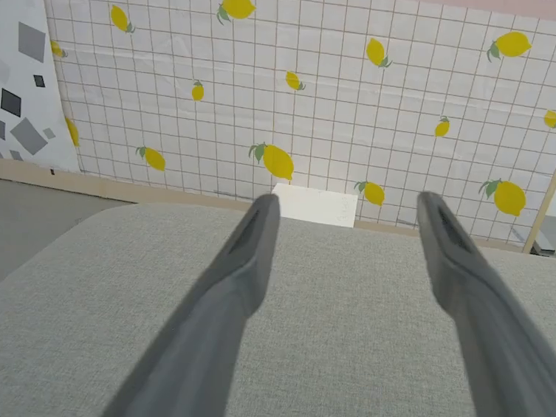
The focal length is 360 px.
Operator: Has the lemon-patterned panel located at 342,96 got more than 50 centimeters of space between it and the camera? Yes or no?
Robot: yes
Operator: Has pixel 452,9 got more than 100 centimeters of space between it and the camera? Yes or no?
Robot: no
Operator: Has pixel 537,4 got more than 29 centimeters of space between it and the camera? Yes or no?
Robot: yes
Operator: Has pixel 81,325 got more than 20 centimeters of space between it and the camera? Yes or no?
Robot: yes
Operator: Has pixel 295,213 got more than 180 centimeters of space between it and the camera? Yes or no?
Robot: no
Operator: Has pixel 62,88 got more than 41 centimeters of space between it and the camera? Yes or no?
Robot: yes
